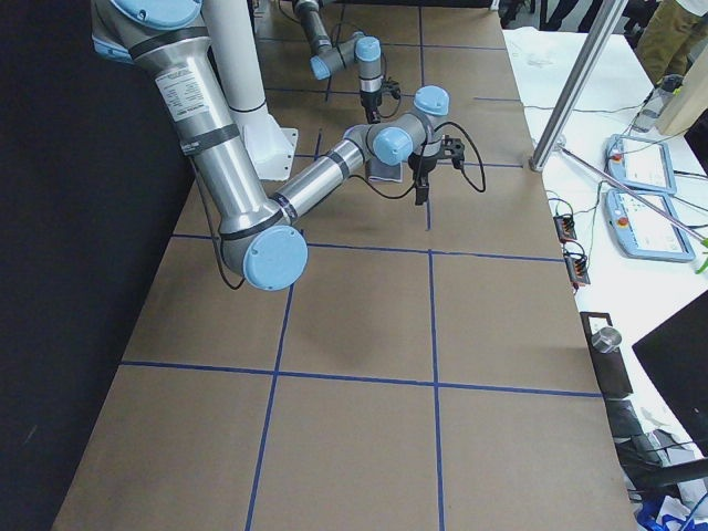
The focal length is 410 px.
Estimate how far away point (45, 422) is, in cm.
93.1
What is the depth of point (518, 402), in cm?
98.3
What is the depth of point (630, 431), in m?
1.02
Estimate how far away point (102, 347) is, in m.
1.13
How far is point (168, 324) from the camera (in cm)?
109.7
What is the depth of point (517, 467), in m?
0.90
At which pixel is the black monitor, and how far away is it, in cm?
(675, 353), 88.1 cm
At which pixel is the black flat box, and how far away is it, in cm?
(610, 370), 106.5 cm
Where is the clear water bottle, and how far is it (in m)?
(647, 121), 1.618 m
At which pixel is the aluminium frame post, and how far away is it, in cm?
(582, 72), 112.9 cm
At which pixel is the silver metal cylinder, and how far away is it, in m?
(606, 340), 1.088 m
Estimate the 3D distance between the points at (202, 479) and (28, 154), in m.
0.75
